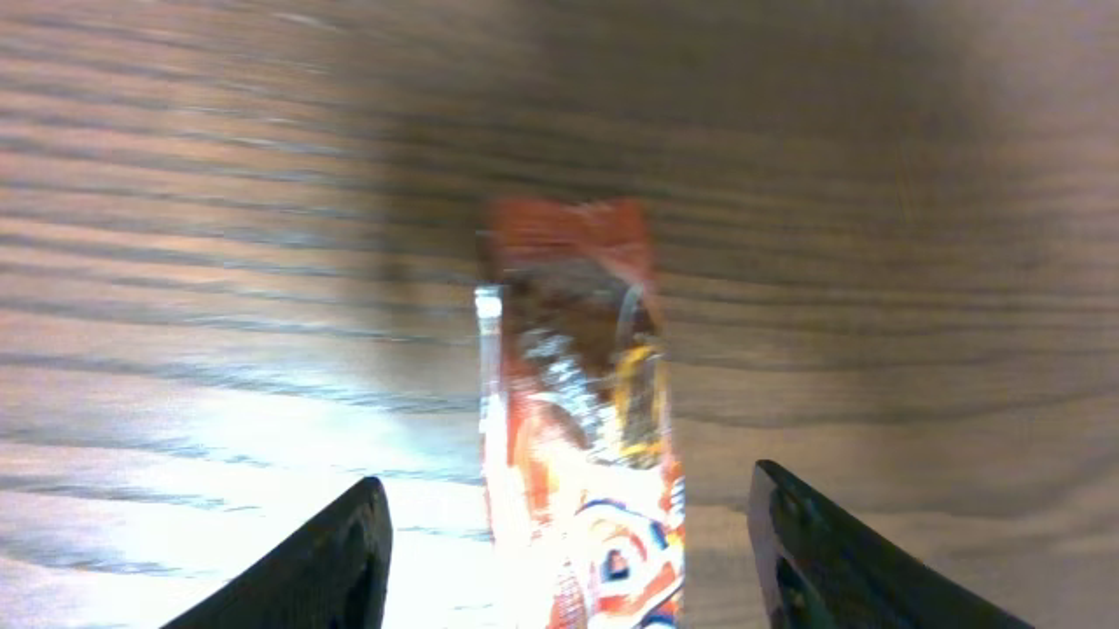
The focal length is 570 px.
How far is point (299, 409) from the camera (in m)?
0.14
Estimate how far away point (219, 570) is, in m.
0.14
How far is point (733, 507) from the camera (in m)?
0.17
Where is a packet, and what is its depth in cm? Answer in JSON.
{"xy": [581, 463], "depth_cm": 12.9}
